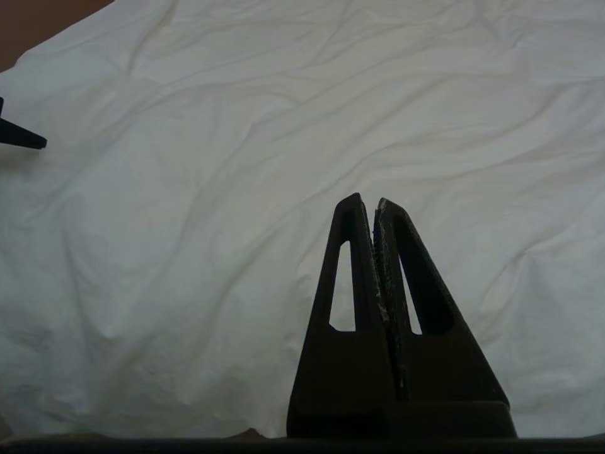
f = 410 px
Can you tell how far point column 64, row 258 is from the camera?
Approximately 441 mm.
How far away from the viewer does point column 486, row 177 sit?
Approximately 416 mm.
From the camera's point of view, is the duvet at column 505, row 126 more than 300 mm away? Write 1 for yes and 0 for no.
1
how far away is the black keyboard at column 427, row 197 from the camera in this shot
No black keyboard in this image.
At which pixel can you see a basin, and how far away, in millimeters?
Not in this picture.
